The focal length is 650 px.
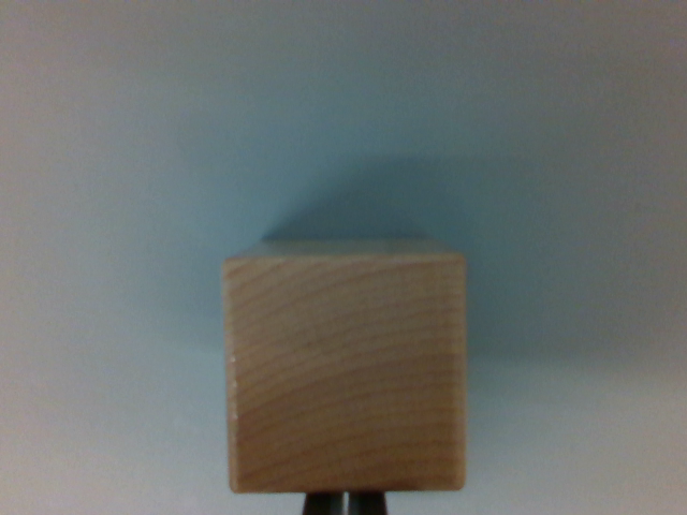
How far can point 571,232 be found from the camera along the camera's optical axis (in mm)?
157

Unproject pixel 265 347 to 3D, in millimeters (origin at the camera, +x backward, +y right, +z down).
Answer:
(-114, -14, 14)

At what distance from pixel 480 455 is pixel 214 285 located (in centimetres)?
7.8

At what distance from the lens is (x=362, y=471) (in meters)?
0.116

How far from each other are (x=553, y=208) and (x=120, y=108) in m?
0.105

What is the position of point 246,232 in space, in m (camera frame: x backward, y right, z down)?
(-0.158, -0.025, -0.008)

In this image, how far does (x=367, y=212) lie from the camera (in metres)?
0.157

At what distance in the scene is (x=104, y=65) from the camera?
15.4 centimetres

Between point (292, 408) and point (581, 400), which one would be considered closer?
point (292, 408)

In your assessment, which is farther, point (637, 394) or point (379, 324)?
point (637, 394)

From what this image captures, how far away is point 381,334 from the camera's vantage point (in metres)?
0.113

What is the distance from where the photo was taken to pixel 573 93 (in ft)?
0.504

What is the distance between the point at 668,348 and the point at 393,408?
0.083m

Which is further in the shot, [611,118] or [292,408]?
[611,118]

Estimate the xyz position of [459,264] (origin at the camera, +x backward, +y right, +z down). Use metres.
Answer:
(-0.112, 0.019, 0.000)

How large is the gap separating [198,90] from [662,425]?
5.44 inches

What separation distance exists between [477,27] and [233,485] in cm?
11.2

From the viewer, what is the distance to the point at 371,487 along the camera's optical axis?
11.6cm

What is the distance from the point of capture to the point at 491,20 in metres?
0.152

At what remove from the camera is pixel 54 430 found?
0.537ft
